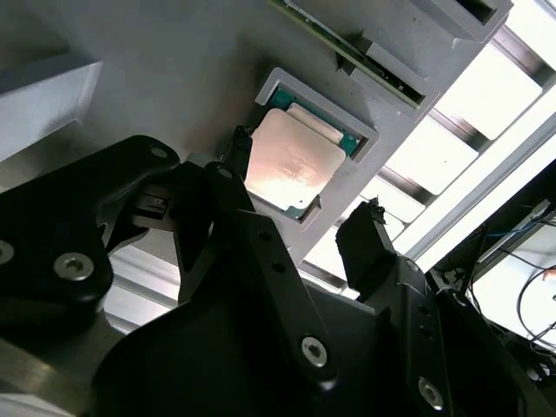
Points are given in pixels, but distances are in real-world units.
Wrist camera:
The segment joining point <531, 375> and point <316, 63> has a length of 2035 millimetres.
Point <215, 173> lies at roughly 111 millimetres from the camera.
A string stretched from point <215, 173> to point <532, 278> would measure 1437 millimetres.
Weighing point <453, 281> against point <35, 351> for camera distance, the nearer is point <35, 351>.
Relative to the camera, point <16, 246> sits at a depth of 61 millimetres.
